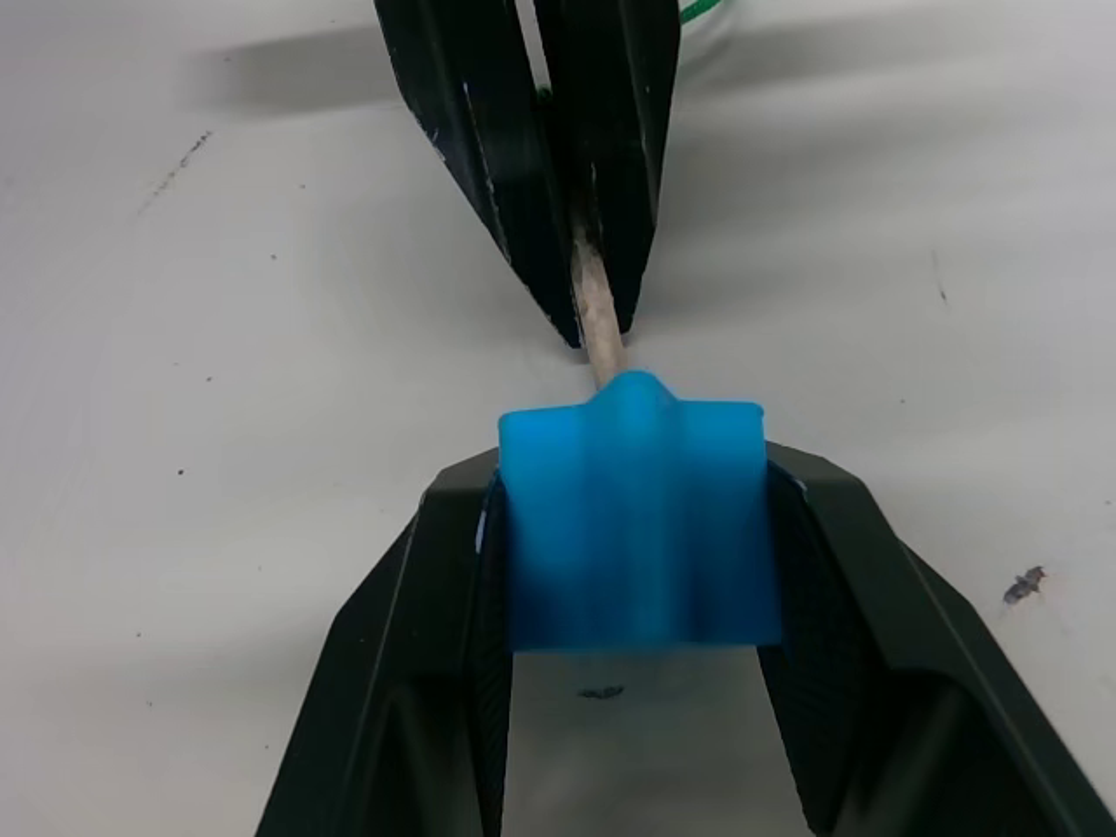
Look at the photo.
**Planning a pinch grasp on the blue block: how wide is it?**
2.9 cm

**Along the viewing direction, how far away is the blue block?**
7.3 cm

